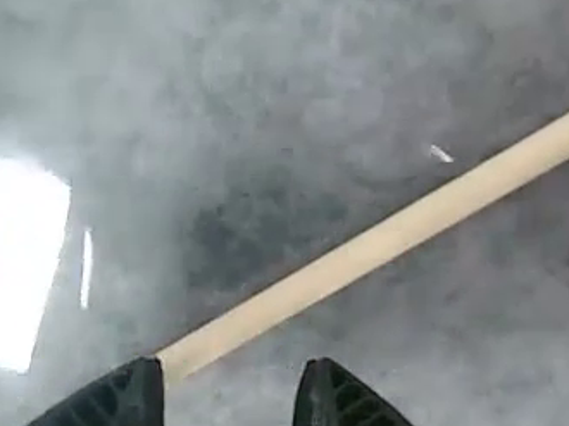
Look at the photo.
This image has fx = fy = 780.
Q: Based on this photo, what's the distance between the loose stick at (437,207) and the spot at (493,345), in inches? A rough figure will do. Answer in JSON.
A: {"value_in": 1}
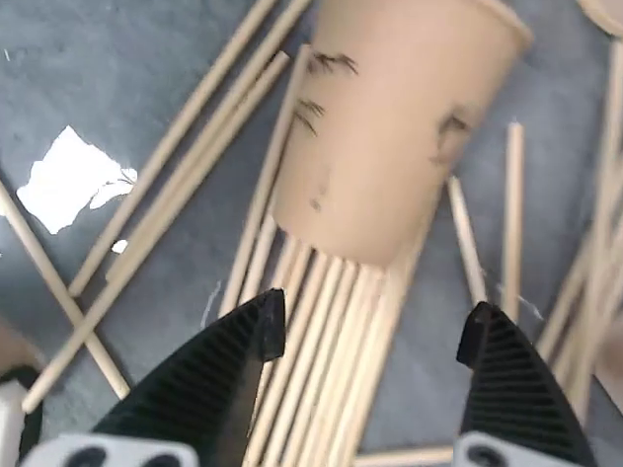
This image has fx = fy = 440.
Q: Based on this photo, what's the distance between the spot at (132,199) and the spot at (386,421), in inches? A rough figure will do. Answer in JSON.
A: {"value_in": 6}
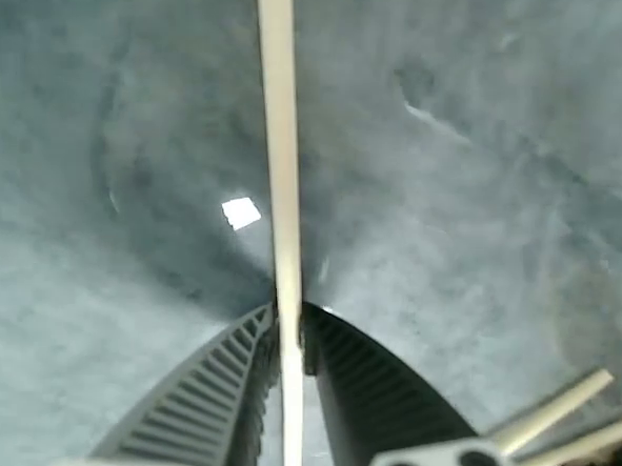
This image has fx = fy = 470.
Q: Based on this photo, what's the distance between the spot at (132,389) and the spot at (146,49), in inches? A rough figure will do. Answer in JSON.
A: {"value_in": 3}
